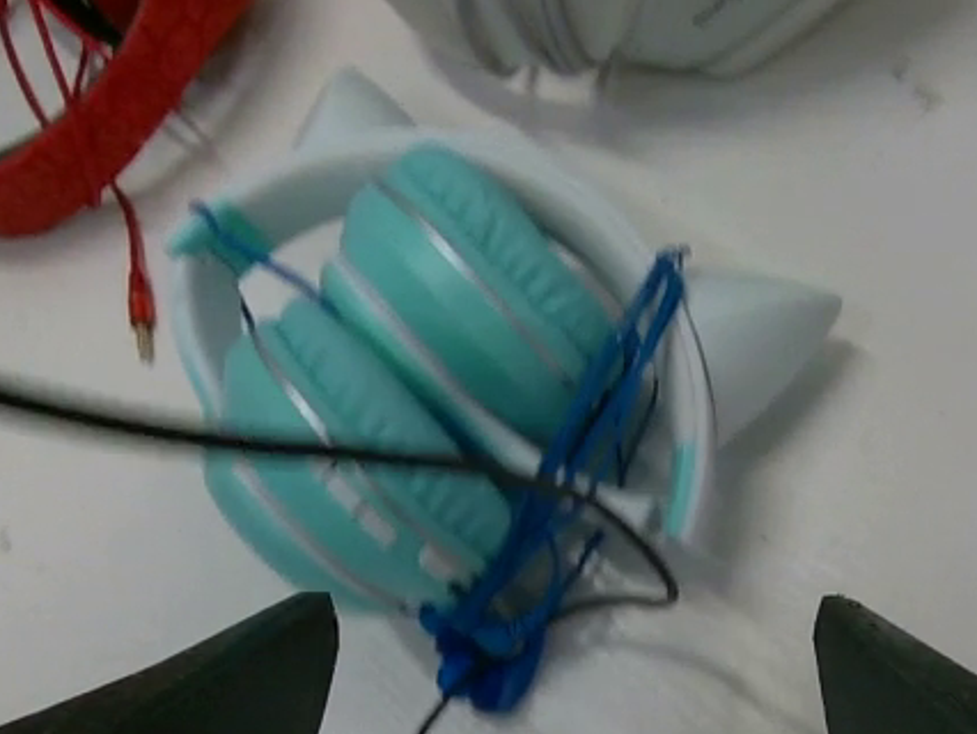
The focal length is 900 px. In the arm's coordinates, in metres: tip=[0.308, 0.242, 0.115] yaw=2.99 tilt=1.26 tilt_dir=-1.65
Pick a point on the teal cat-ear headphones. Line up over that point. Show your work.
Teal cat-ear headphones: pixel (450, 336)
Going straight down, the gripper lands at: (675, 709)
Error right in the image ≈ -0.038 m
Error up in the image ≈ 0.076 m
Image right, in the arm's axes = (cos(yaw), sin(yaw)) = (cos(2.99), sin(2.99)) = (-0.989, 0.151)
Image up, in the arm's axes = (-sin(yaw), cos(yaw)) = (-0.151, -0.989)
Move = error right × image right + error up × image up = -0.038 × (-0.989, 0.151) + 0.076 × (-0.151, -0.989) = (0.026, -0.081) m
New position = tip + move = (0.308, 0.242) + (0.026, -0.081) = (0.334, 0.161) m
Distance to move = √(0.026² + (-0.081)²) = 0.085 m
Lined up before the move (within 0.02 m)? 0.085 ≥ 0.02, so no
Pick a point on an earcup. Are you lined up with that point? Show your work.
Earcup: pixel (439, 239)
Going straight down, the gripper lands at: (675, 709)
Error right in the image ≈ -0.038 m
Error up in the image ≈ 0.096 m
Image right, in the arm's axes = (cos(yaw), sin(yaw)) = (cos(2.99), sin(2.99)) = (-0.989, 0.151)
Image up, in the arm's axes = (-sin(yaw), cos(yaw)) = (-0.151, -0.989)
Move = error right × image right + error up × image up = -0.038 × (-0.989, 0.151) + 0.096 × (-0.151, -0.989) = (0.023, -0.101) m
New position = tip + move = (0.308, 0.242) + (0.023, -0.101) = (0.331, 0.141) m
Distance to move = √(0.023² + (-0.101)²) = 0.104 m
Lined up (within 0.02 m)? 0.104 ≥ 0.02, so no
